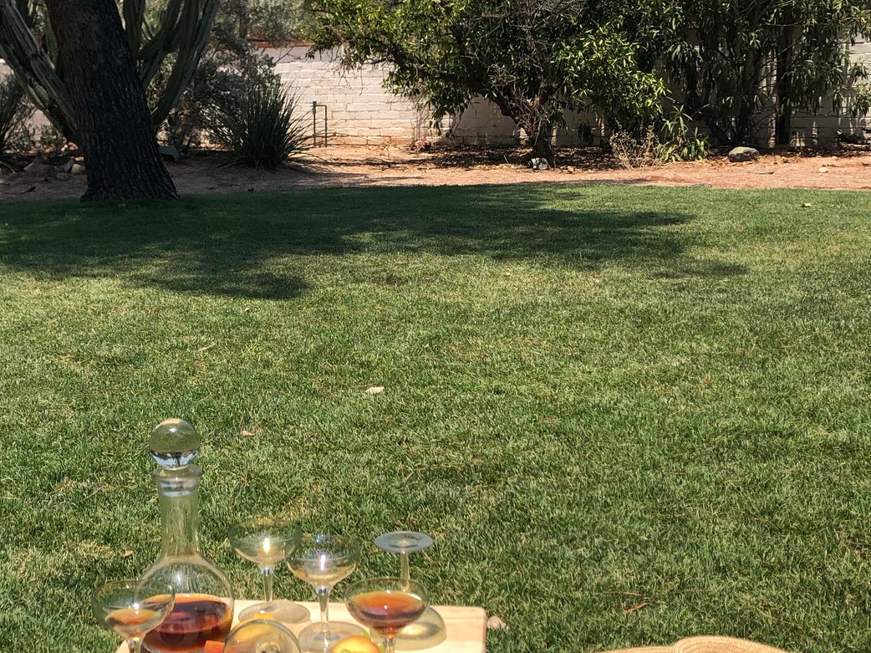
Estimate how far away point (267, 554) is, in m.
2.824
